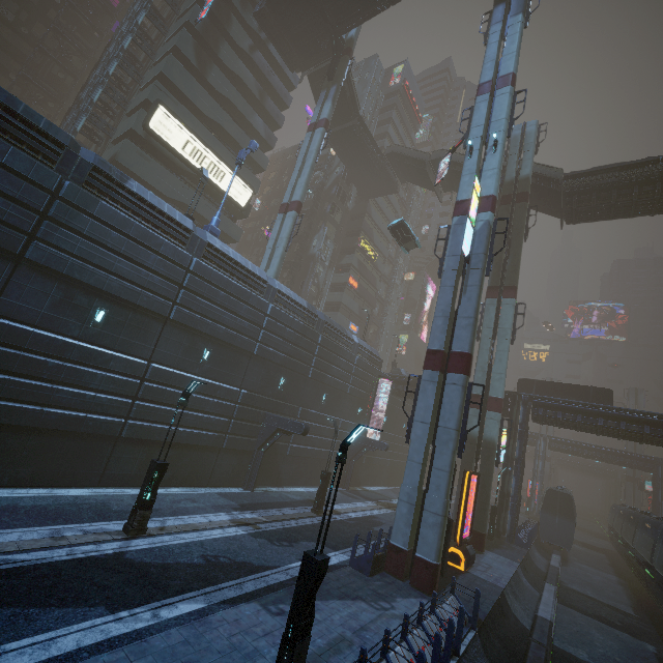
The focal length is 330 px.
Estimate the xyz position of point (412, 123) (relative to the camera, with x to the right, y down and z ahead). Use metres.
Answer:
(14.92, -38.10, 60.81)

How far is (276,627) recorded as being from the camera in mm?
8891

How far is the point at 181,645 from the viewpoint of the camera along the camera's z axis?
7.40m

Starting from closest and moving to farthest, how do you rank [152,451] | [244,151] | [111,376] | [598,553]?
[111,376]
[152,451]
[244,151]
[598,553]

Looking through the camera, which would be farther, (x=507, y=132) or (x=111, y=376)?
(x=507, y=132)

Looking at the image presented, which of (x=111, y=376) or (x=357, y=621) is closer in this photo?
(x=357, y=621)

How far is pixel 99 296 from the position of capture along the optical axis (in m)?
14.7

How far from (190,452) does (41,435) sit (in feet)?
22.7

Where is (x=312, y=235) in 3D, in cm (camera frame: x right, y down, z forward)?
(-258, -1289, 4459)

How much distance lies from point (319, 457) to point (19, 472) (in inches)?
760

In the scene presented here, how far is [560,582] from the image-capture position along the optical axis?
23.8m

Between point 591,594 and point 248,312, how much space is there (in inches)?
1200

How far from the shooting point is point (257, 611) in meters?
9.33

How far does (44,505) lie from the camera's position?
39.7ft

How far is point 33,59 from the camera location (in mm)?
41781

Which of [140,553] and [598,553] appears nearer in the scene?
[140,553]

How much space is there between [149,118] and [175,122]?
1989 mm

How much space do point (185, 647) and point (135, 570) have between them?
3.41 m

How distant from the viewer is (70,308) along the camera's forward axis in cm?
1388

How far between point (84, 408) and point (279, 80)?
39059 mm

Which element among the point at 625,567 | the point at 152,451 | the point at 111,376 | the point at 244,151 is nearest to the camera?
the point at 111,376

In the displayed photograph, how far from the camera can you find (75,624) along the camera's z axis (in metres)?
7.20

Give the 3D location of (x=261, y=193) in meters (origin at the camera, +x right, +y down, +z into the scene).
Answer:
(-11.84, -23.41, 56.12)
